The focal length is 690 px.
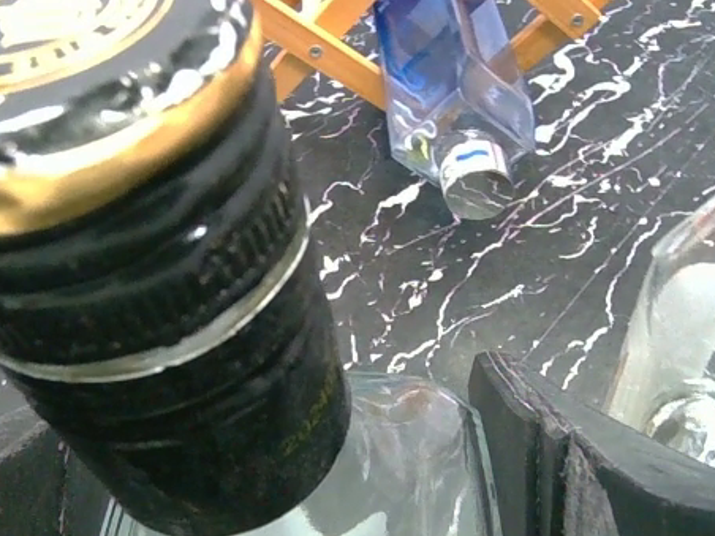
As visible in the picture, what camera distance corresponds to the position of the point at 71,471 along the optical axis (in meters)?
0.101

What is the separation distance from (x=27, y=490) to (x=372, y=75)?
36.5 cm

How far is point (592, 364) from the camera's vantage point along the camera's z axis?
0.345m

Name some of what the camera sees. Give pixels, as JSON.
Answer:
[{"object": "clear bottle", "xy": [157, 294]}]

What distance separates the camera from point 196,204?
0.064 m

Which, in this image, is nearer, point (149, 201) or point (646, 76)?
point (149, 201)

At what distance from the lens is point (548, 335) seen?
0.359 m

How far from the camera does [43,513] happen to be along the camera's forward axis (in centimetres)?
9.1

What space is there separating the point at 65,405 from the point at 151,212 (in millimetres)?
28

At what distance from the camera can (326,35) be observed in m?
0.400

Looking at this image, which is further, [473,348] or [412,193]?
[412,193]

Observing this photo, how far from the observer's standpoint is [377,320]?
0.376m

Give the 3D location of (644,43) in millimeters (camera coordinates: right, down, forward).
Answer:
(218, -171, 525)

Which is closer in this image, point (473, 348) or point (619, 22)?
point (473, 348)

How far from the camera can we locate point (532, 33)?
1.357 ft

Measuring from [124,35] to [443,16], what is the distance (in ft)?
1.203

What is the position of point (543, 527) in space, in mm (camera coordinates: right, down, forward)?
(28, 40, 104)
